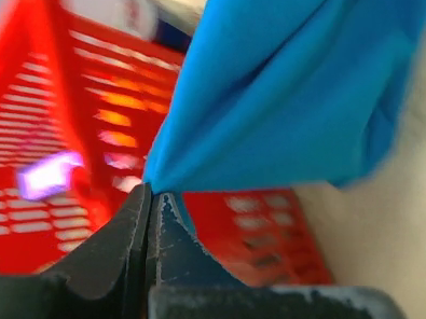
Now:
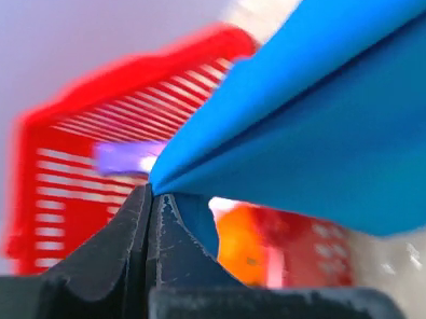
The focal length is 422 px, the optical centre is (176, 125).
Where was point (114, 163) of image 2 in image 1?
[38, 184]
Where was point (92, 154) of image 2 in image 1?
[16, 183]
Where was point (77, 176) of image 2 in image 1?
[8, 209]
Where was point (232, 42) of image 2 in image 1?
[36, 0]
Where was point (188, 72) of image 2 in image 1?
[32, 55]
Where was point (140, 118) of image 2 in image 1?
[36, 126]
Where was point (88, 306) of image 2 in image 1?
on the gripper
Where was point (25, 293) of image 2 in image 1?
on the gripper
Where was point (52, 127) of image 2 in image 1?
out of view
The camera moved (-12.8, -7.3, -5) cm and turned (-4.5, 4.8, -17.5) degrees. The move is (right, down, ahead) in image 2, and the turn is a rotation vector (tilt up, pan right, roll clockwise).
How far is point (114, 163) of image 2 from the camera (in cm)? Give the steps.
In image 1: (38, 184)
Lens distortion: small
With the camera's turn undone = (38, 184) rotated by (4.5, -4.8, 17.5) degrees = (-8, 102)
Parallax in x = -8 - 114 = -122 px
Pixels from centre = -8 - 176 = -184 px
Depth = (focal length × move right - pixels from centre × move ahead) / parallax = (422 × (-12.8) - (-184) × (-5)) / (-122) = (-5401.6 - 920) / (-122) = -6321.6 / (-122) = 51.8 cm
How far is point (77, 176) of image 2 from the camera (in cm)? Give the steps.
In image 1: (8, 209)
Lens distortion: small
With the camera's turn undone = (8, 209) rotated by (4.5, -4.8, 17.5) degrees = (-46, 117)
Parallax in x = -46 - 77 = -123 px
Pixels from centre = -46 - 176 = -222 px
Depth = (focal length × move right - pixels from centre × move ahead) / parallax = (422 × (-12.8) - (-222) × (-5)) / (-123) = (-5401.6 - 1110) / (-123) = -6511.6 / (-123) = 52.9 cm
